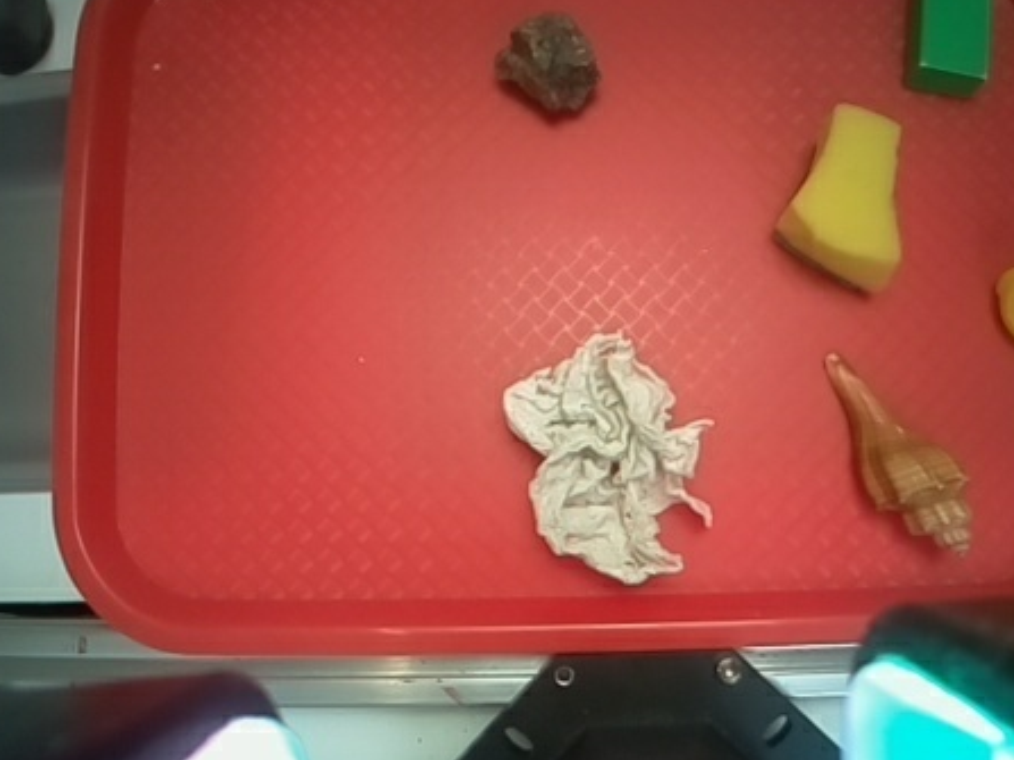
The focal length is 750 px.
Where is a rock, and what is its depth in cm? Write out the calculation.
Location: (550, 60)
Opposite edges: (510, 34), (595, 91)
Apparent size = sqrt((595 - 510)^2 + (91 - 34)^2) = 102 px
Physical size ≈ 4.1 cm
Distance = focal length * physical size / apparent size = 750 * 4.1 / 102 = 30.1 cm
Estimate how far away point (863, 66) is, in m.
0.309
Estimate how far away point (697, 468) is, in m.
0.295
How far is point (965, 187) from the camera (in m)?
0.307
